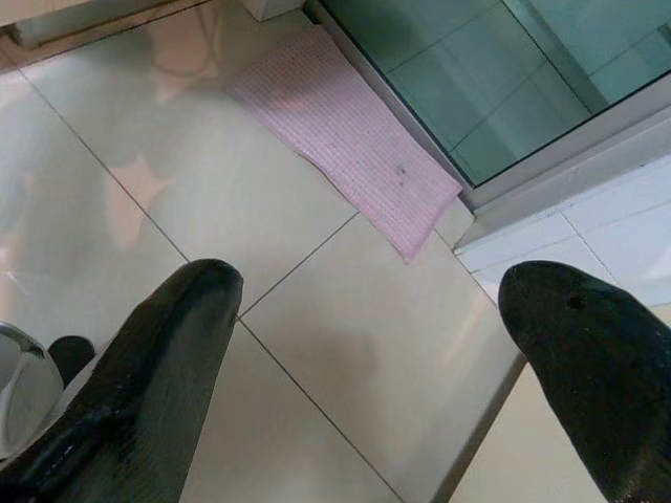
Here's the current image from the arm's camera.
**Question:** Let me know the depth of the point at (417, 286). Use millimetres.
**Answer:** About 952 mm.

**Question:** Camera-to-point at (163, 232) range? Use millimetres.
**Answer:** About 744 mm.

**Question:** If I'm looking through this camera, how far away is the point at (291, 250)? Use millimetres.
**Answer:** About 844 mm.

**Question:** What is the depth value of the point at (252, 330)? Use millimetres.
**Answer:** About 777 mm.

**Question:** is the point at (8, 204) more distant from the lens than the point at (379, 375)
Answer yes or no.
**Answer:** No.

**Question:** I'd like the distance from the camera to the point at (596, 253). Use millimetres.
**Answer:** About 771 mm.

